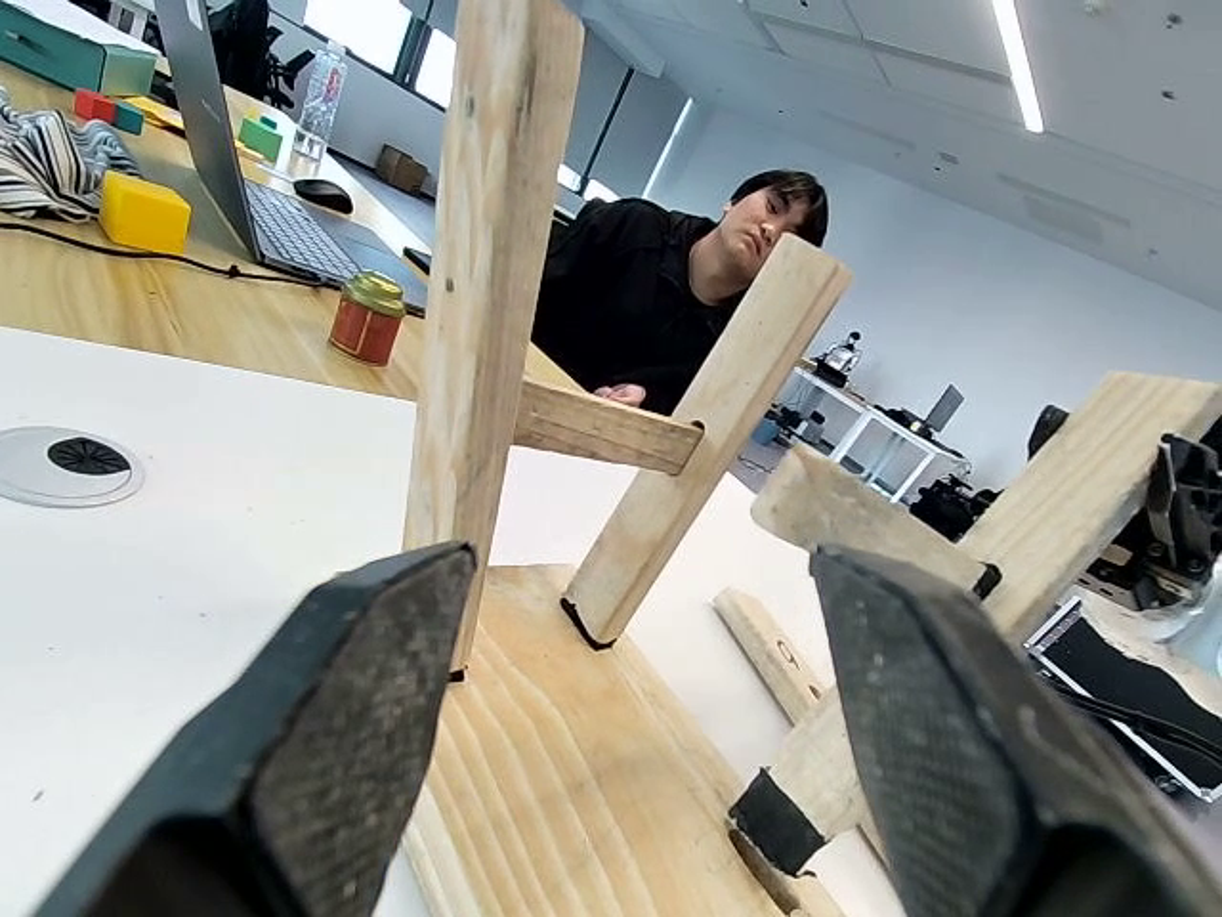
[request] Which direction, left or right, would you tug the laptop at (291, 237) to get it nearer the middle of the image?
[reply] Right
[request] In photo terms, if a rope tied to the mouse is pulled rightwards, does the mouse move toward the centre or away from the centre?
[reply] Toward the centre
